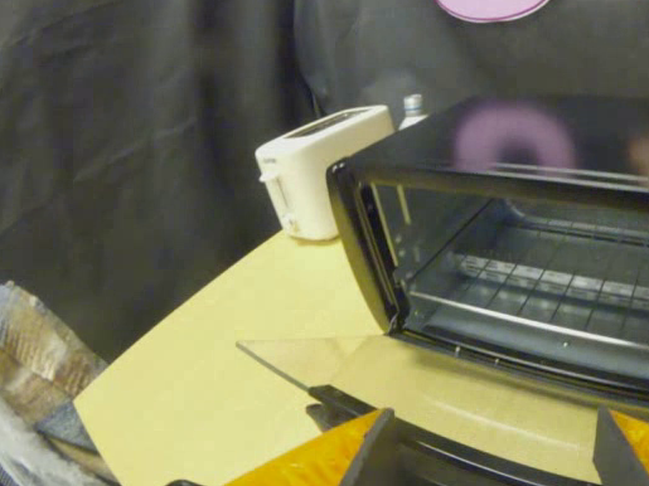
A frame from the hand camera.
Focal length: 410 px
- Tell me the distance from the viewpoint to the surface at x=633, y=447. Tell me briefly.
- About 8.1cm.
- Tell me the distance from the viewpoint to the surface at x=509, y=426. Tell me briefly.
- About 24.7cm.
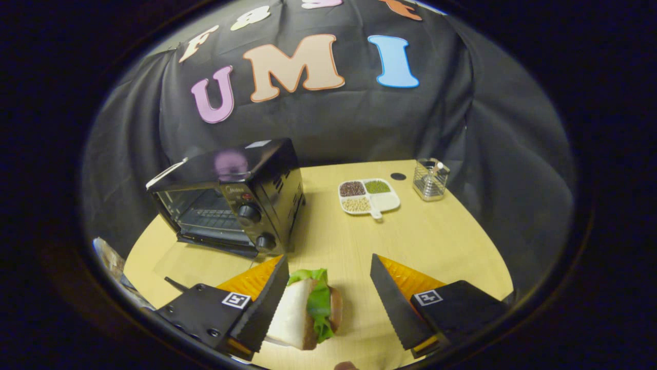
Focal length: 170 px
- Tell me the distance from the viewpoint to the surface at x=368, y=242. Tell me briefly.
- About 31.1cm.
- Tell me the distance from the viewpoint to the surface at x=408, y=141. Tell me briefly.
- About 59.4cm.
